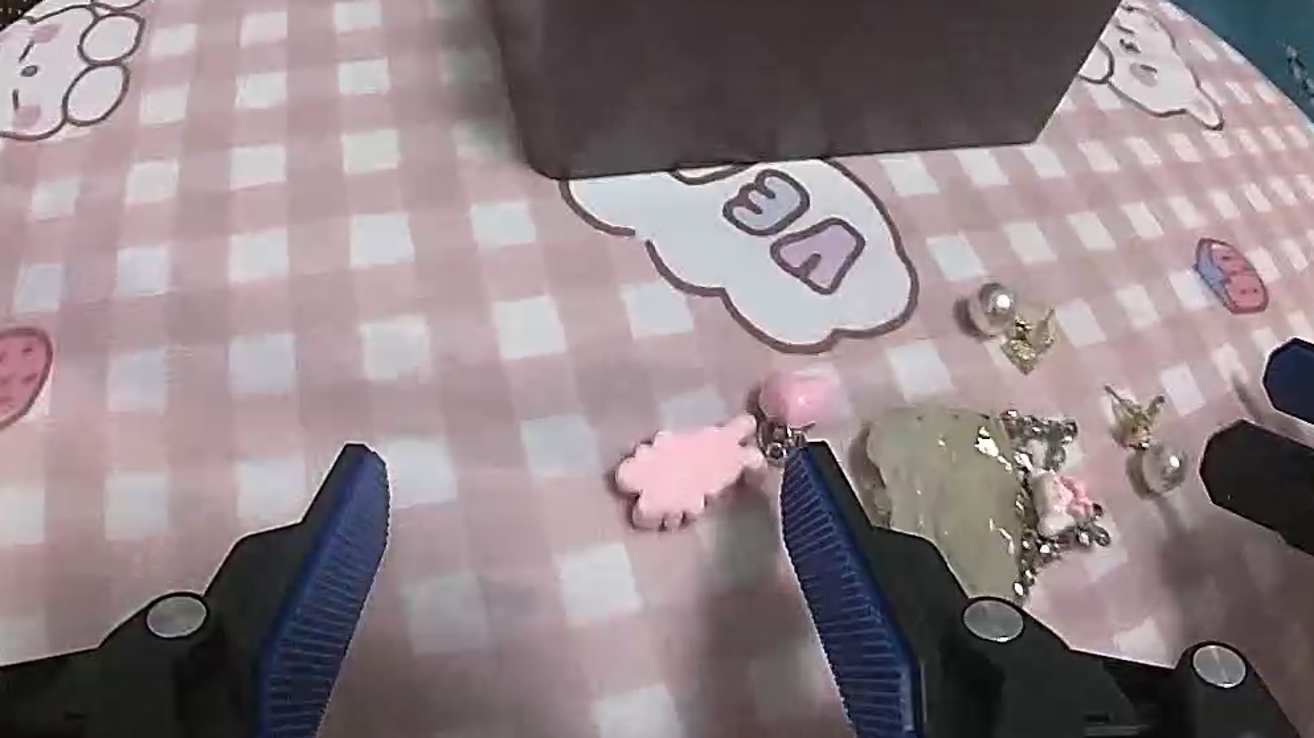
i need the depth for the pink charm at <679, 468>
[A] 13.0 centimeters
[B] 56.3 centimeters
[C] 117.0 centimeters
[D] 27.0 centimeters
[A] 13.0 centimeters
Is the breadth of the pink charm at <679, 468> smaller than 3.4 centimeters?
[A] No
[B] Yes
[B] Yes
